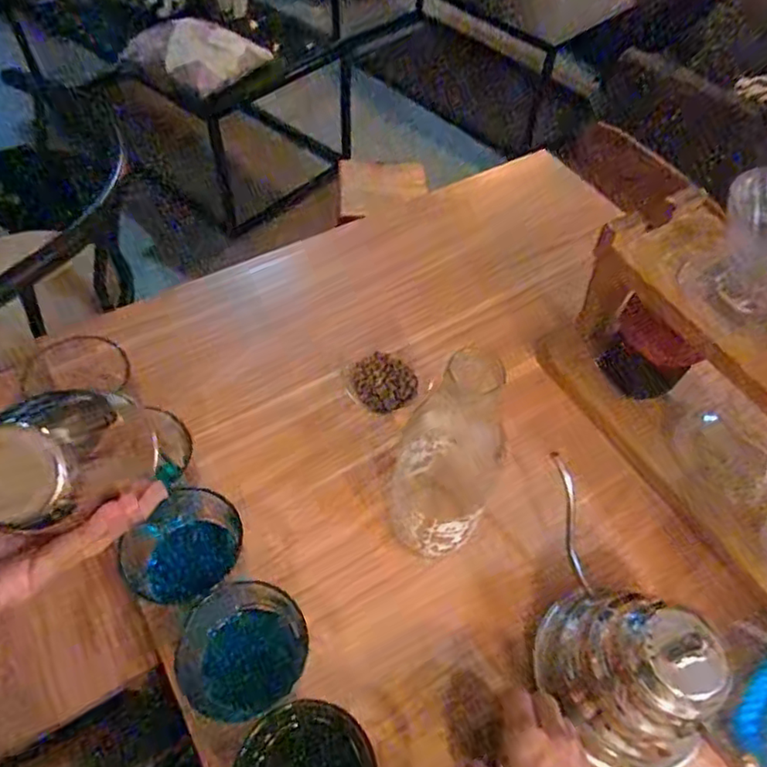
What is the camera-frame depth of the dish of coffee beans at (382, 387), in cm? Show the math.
Edges: (347, 382), (419, 382)
True span across the line of sight ≈ 8.4 cm
Apparent span = 419 − 347 = 72 px
Focal length ≈ 580 px
Depth = focal length × true span ÷ apparent span = 580 × 8.4 ÷ 72 = 67.7 cm
